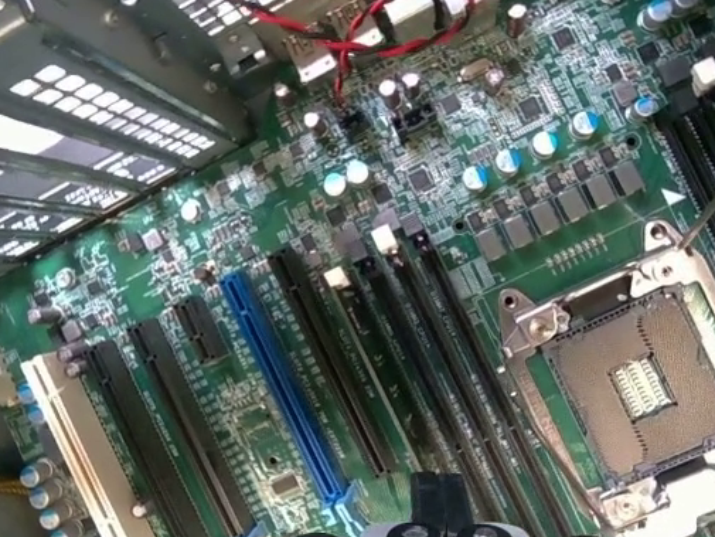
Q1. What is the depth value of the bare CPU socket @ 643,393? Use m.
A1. The depth is 0.191 meters.

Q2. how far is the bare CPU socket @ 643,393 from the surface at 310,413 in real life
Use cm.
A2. I get 12.1 centimeters.

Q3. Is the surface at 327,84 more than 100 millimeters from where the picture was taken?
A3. yes

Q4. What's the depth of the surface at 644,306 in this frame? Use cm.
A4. About 18.7 centimeters from the camera.

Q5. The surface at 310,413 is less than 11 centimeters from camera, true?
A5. no

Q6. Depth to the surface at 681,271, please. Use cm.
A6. Looks like 18.5 centimeters.

